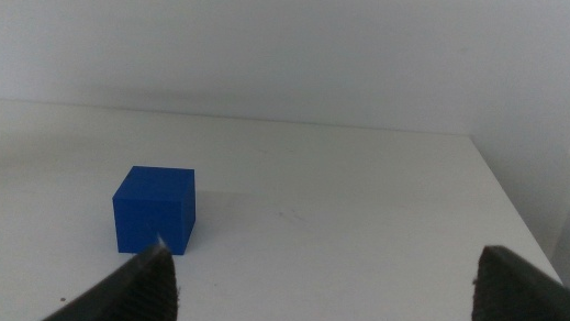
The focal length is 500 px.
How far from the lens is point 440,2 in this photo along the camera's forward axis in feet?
1.895

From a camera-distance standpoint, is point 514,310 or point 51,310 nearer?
point 514,310

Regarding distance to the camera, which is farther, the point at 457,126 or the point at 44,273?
the point at 457,126

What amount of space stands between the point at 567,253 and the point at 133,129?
57.8 centimetres

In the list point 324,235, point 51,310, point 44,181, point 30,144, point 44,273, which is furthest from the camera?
point 30,144

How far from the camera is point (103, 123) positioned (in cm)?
61.7

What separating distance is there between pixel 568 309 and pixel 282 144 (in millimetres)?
514

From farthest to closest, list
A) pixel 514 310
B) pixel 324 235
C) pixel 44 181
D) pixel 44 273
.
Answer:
pixel 44 181, pixel 324 235, pixel 44 273, pixel 514 310

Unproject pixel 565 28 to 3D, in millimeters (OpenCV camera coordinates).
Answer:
(332, -157, 582)

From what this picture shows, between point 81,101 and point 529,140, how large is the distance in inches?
23.30

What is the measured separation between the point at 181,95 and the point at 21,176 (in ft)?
0.730

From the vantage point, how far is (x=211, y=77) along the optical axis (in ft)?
2.084

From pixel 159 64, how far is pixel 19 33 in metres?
0.176

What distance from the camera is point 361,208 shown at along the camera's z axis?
476 millimetres

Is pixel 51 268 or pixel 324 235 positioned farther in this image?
pixel 324 235

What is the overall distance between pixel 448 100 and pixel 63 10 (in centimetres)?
49.1

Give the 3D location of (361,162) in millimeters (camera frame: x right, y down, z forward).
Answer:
(88, 2, 565)

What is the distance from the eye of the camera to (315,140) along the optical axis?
612mm

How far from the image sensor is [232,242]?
1.363ft

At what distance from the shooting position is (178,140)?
1.928 ft

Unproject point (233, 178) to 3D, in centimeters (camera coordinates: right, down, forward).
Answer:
(-5.3, 1.9, 51.3)

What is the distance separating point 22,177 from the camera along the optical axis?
489 millimetres

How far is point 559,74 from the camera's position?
60.6cm
